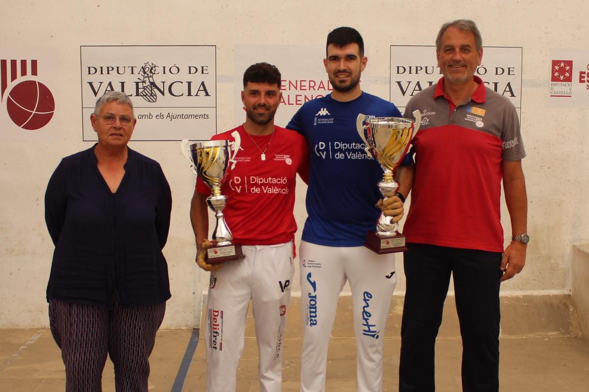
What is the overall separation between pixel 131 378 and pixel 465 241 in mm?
1544

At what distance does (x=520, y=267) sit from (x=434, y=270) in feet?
1.29

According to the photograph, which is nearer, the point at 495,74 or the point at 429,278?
the point at 429,278

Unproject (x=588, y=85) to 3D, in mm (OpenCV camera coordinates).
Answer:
(2271, -852, 4551)

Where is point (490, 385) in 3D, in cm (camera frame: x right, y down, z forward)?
(88, 85, 265)

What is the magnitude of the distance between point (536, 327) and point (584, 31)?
2.29 m

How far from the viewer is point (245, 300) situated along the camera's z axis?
262 cm

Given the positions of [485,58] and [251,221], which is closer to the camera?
[251,221]

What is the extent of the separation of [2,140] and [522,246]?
3.74 meters

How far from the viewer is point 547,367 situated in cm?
381

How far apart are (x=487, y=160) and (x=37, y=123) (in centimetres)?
337

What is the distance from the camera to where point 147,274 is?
242 cm

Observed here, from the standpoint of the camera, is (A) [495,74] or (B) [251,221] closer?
(B) [251,221]

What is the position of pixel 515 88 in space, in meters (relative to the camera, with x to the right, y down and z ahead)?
(1.70, -0.83, 4.53)

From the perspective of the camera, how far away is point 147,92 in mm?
4445

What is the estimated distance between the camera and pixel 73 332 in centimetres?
234

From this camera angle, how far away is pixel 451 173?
2.58 meters

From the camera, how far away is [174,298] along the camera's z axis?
180 inches

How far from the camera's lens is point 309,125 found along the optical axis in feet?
8.87

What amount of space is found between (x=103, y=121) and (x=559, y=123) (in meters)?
3.56

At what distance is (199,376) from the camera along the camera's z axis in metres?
3.65
